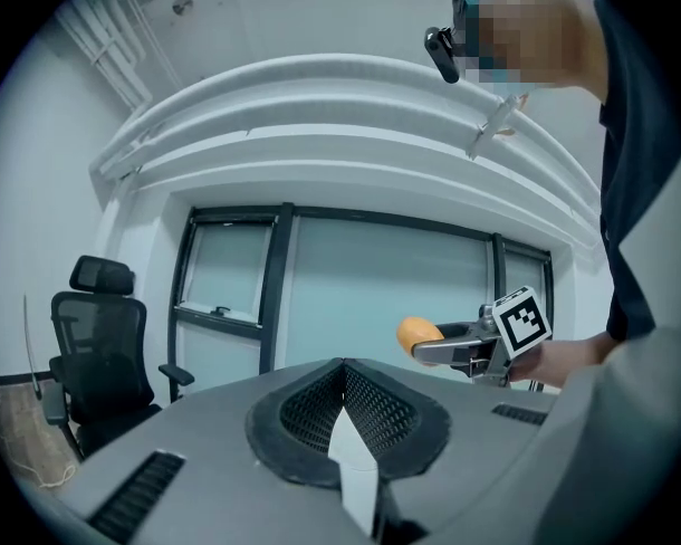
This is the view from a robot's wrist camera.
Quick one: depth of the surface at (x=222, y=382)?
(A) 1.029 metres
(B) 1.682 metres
A
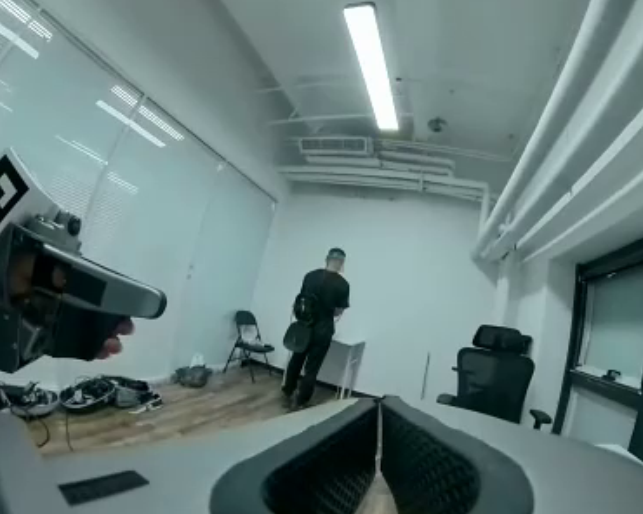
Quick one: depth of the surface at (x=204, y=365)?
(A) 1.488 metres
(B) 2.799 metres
B
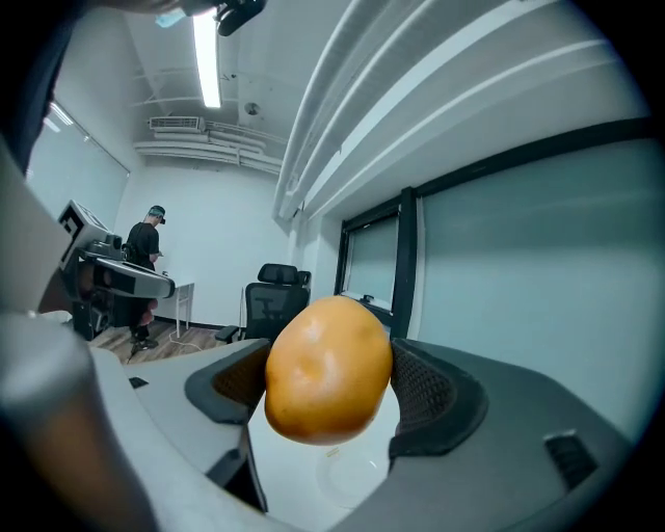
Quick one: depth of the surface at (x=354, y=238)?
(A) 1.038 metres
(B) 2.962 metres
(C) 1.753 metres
C
